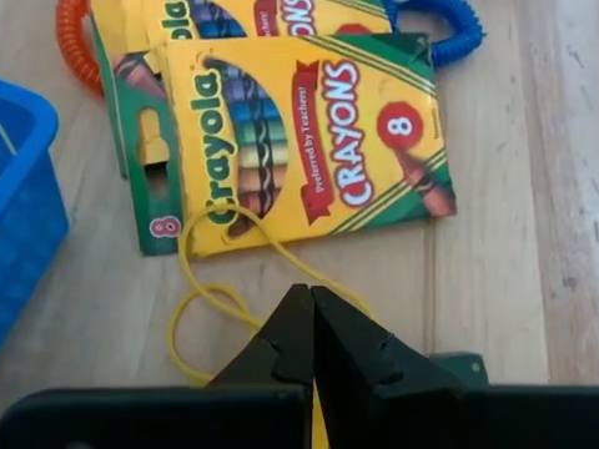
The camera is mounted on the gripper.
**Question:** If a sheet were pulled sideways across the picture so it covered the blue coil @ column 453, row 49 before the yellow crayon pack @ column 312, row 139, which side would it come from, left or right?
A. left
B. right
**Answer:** B

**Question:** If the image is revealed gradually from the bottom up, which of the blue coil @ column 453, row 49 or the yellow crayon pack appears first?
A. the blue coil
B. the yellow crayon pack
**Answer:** B

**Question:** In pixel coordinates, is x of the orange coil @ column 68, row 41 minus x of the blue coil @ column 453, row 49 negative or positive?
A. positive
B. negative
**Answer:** B

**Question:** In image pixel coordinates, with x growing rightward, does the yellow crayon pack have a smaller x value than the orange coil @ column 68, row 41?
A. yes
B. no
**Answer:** B

